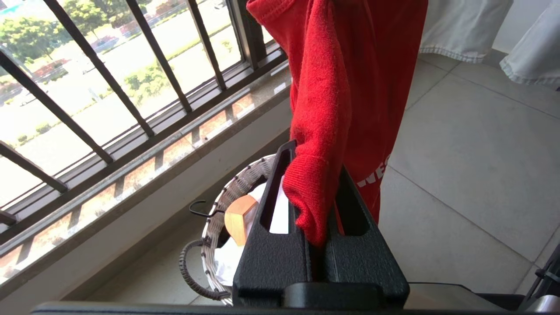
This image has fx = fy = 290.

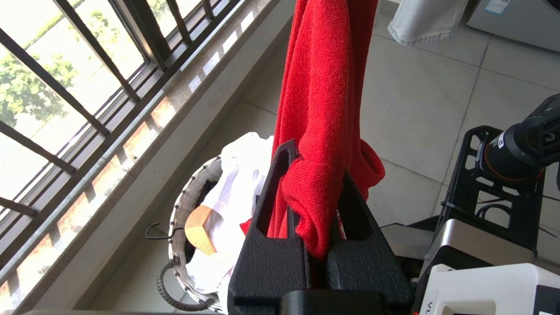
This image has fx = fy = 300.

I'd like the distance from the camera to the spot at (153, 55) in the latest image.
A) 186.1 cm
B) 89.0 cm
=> B
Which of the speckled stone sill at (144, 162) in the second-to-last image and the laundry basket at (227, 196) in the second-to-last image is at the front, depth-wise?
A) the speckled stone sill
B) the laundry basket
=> B
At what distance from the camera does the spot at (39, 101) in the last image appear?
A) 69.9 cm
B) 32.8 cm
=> A
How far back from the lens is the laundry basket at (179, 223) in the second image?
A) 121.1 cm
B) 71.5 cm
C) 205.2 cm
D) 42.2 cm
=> B
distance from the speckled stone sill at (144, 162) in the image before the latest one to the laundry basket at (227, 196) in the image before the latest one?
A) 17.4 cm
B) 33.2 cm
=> B
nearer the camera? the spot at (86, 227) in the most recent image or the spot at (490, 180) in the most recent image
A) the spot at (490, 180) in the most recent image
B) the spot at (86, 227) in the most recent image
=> A
